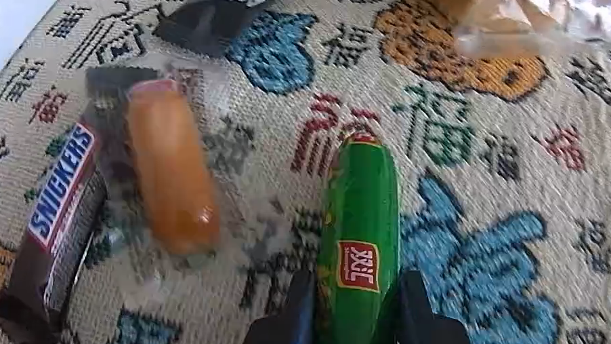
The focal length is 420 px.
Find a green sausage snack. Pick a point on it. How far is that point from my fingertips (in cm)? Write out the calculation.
Where the fingertips would meet: pixel (355, 286), depth: about 13.1 cm
Green sausage snack: pixel (358, 247), depth: about 11.2 cm
Ahead = object depth - fingertip depth = 11.2 - 13.1 = -1.9 cm
Right of the fingertips: about 0.1 cm
Down from the fingertips: about -1.6 cm
Distance = sqrt(ahead^2 + right^2 + down^2) = sqrt((-1.9)^2 + 0.1^2 + (-1.6)^2) = 2.5 cm
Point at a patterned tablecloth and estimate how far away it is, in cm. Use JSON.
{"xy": [587, 186], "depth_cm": 16.2}
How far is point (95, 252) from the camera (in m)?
0.120
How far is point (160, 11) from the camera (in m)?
0.180
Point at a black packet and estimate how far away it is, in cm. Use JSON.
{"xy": [215, 17], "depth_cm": 16.5}
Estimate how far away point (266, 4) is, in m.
0.169
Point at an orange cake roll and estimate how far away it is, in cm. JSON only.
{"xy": [171, 166], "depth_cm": 11.9}
